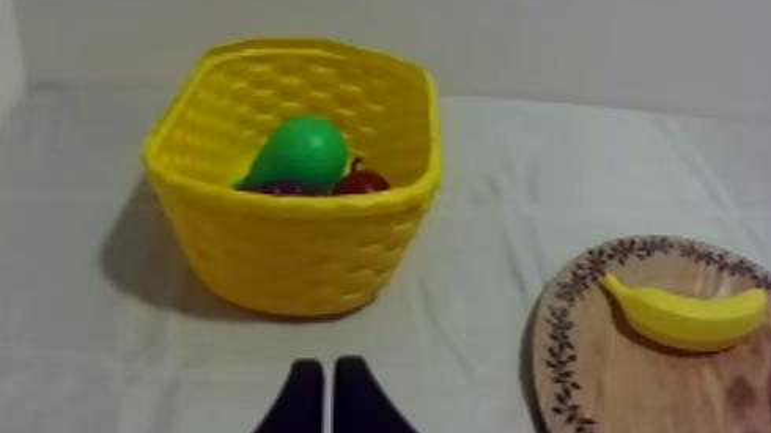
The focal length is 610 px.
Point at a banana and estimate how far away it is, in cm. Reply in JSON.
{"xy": [686, 315], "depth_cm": 36.8}
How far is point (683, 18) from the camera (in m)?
0.608
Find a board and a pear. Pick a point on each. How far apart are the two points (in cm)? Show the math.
Board: pixel (683, 407), depth ≈ 33.4 cm
Pear: pixel (299, 153), depth ≈ 45.3 cm
Difference across the image ≈ 30.8 cm
Depth difference = 45.3 - 33.4 = 11.9 cm
Straight-line distance = √(difference across the image² + depth difference²) = √(30.8² + 11.9²) = 33.0 cm
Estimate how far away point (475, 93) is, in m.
0.674
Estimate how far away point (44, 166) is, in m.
0.543
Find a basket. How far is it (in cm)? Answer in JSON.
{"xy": [293, 255], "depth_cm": 35.2}
